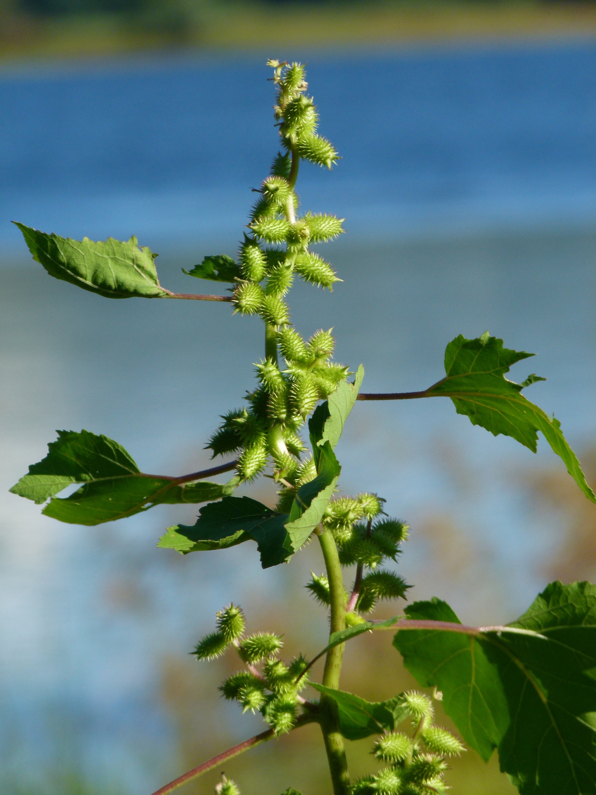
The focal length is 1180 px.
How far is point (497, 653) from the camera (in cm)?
44.8
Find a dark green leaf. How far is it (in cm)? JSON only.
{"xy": [102, 482], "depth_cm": 47.2}
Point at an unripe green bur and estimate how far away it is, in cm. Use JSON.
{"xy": [380, 589], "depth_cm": 44.7}
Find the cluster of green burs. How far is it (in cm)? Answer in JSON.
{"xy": [269, 297], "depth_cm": 43.6}
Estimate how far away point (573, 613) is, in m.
0.445
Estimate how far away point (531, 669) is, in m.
0.443
